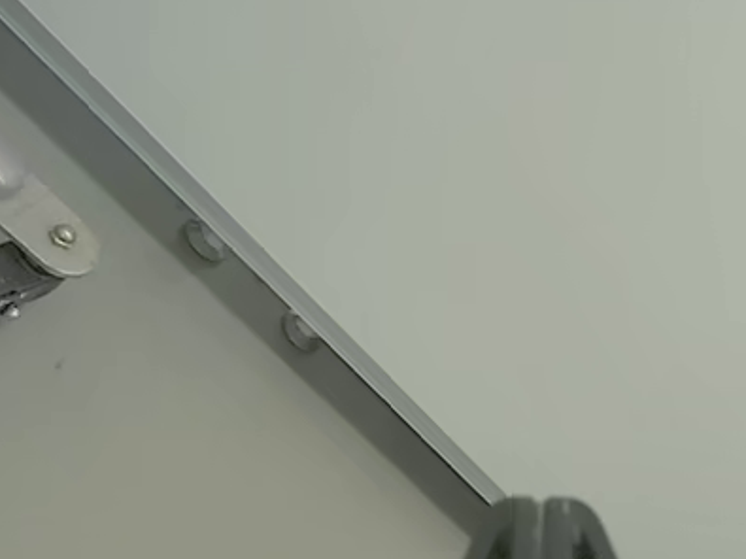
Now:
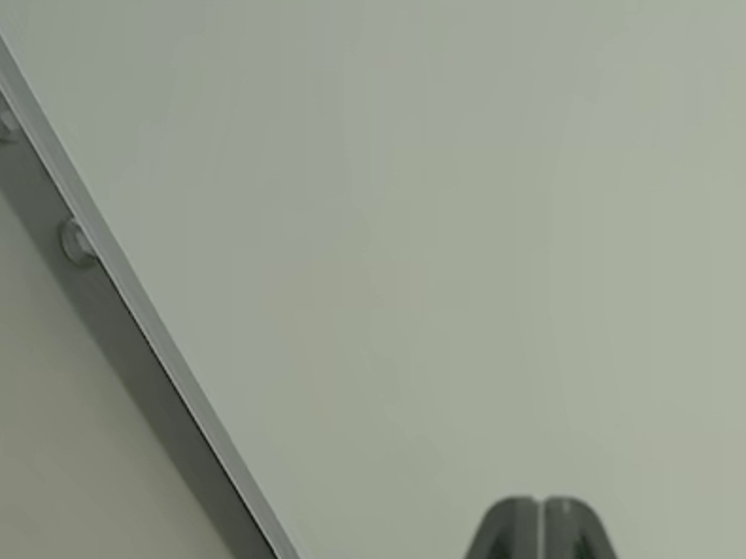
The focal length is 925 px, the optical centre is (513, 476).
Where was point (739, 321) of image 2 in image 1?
out of view
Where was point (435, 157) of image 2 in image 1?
[587, 130]
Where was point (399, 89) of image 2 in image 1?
[534, 78]
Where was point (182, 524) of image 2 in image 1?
[454, 555]
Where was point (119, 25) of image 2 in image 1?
[273, 117]
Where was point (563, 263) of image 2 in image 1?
[745, 189]
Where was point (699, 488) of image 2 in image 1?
out of view
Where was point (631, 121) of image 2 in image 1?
out of view
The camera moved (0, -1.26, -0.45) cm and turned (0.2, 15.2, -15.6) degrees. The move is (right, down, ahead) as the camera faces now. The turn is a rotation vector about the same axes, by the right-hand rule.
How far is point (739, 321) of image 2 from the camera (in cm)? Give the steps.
Match in image 1: out of view, so can't triangulate
Depth by eye ≈ 59.6 cm
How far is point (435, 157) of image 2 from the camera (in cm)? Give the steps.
Match in image 1: (587, 130)
Lens distortion: small
With the camera's turn undone = (587, 130) rotated by (-0.2, -15.2, 15.6) degrees = (434, 133)
Parallax in y = 133 − 157 = -24 px
Pixels from centre = 133 − 476 = -343 px
Depth = (focal length × move down − pixels from centre × move ahead) / parallax = (925 × (-1.26) − (-343) × (-0.45)) / (-24) = (-1165.5 − 154.35) / (-24) = -1319.85 / (-24) = 55.0 cm
